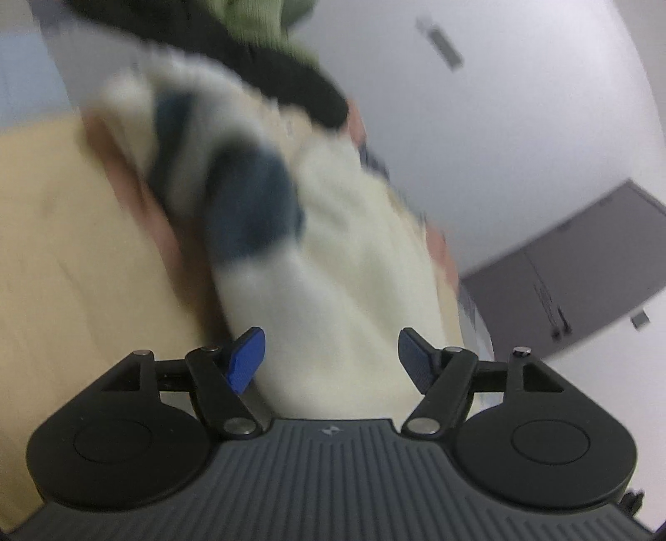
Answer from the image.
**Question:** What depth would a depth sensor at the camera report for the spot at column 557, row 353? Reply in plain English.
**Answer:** It's 1.28 m away.

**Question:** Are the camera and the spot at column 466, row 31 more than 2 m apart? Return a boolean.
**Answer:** False

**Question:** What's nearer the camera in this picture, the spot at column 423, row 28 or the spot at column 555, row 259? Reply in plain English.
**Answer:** I'd say the spot at column 423, row 28.

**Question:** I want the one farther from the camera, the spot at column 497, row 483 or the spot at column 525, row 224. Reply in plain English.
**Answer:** Farther: the spot at column 525, row 224

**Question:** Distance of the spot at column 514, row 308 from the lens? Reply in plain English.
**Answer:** I'd estimate 1.75 m.

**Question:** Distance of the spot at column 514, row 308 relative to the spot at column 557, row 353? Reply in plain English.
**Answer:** approx 0.51 m

